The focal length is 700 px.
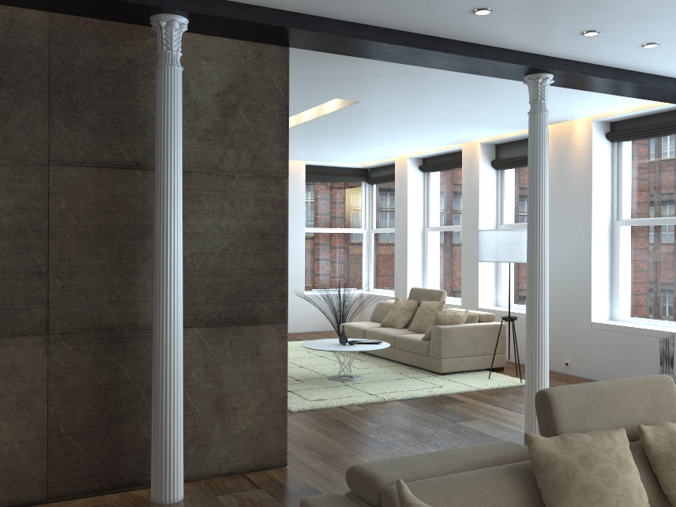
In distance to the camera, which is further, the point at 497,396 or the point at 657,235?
the point at 657,235

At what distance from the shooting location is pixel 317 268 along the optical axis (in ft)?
42.1

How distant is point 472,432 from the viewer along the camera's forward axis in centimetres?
579

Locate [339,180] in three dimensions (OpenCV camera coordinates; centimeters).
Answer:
(2, -134, 1287)

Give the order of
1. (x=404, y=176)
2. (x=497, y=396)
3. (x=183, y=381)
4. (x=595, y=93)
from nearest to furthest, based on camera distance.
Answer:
(x=183, y=381), (x=595, y=93), (x=497, y=396), (x=404, y=176)

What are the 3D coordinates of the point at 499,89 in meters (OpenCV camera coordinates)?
(1.50, -1.53, 6.50)

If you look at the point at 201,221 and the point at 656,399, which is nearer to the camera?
the point at 656,399

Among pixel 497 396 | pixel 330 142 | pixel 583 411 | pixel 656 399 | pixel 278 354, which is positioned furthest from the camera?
pixel 330 142

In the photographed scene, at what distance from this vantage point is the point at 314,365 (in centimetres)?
889

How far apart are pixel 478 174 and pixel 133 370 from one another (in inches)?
263

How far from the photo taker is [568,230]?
27.5 feet

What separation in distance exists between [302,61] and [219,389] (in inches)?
104

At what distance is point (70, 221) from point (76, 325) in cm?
63

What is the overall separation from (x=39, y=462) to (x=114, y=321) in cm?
91

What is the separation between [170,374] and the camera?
4.17m

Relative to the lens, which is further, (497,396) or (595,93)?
(497,396)

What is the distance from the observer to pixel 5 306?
4040mm

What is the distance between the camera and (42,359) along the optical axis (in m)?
4.13

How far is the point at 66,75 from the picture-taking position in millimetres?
4171

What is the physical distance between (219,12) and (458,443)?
3.59 meters

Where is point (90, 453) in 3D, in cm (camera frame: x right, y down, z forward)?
(-150, 121, 426)

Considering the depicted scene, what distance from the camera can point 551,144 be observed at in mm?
8624

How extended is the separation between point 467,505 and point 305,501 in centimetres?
59
